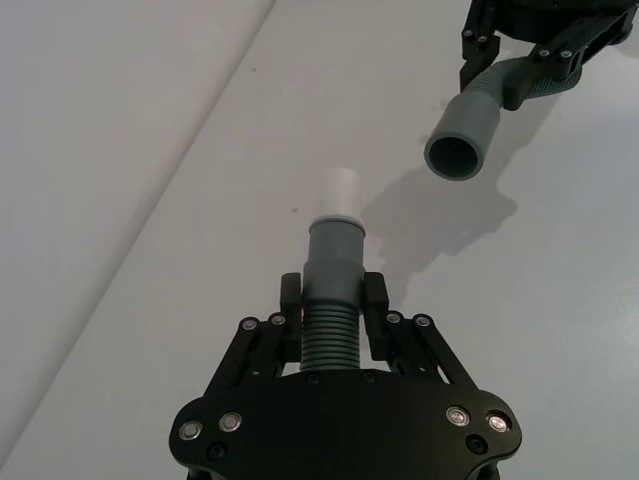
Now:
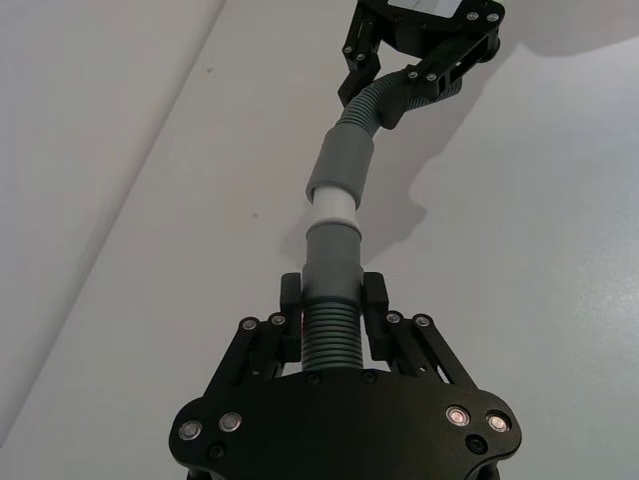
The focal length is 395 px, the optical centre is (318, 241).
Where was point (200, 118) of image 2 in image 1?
[245, 115]
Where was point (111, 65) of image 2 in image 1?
[166, 59]
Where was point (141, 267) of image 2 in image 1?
[184, 252]
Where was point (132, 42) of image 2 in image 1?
[187, 39]
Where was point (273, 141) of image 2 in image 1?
[316, 141]
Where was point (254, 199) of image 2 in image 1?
[296, 195]
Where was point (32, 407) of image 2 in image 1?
[75, 376]
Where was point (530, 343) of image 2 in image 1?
[575, 354]
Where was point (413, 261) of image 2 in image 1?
[455, 265]
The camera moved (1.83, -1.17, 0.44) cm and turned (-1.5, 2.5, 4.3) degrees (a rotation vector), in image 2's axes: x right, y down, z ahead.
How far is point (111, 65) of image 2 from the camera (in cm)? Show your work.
In image 1: (166, 59)
Lens distortion: small
With the camera's turn undone = (166, 59) rotated by (1.5, -2.5, -4.3) degrees = (130, 56)
Disparity in x = 130 - 111 = 19 px
Pixels from centre = 130 - 318 = -188 px
Depth = (focal length * move right - pixels from centre * move ahead) / disparity = (395 * 1.83 - (-188) * 0.44) / 19 = (722.85 - (-82.72)) / 19 = 805.57 / 19 = 42.4 cm
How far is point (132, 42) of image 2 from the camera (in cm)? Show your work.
In image 1: (187, 39)
Lens distortion: small
With the camera's turn undone = (187, 39) rotated by (1.5, -2.5, -4.3) degrees = (150, 34)
Disparity in x = 150 - 132 = 18 px
Pixels from centre = 150 - 318 = -168 px
Depth = (focal length * move right - pixels from centre * move ahead) / disparity = (395 * 1.83 - (-168) * 0.44) / 18 = (722.85 - (-73.92)) / 18 = 796.77 / 18 = 44.3 cm
